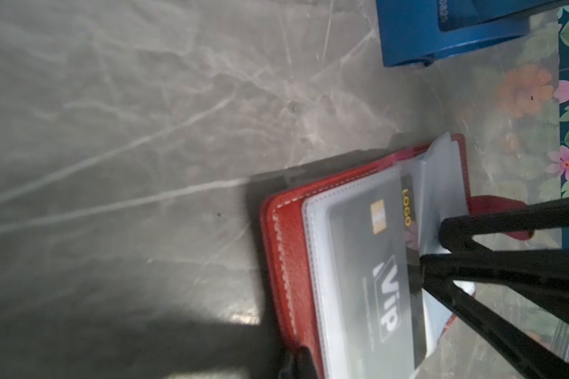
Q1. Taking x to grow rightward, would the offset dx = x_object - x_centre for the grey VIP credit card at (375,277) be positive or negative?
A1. positive

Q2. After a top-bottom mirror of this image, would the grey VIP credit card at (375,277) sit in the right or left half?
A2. right

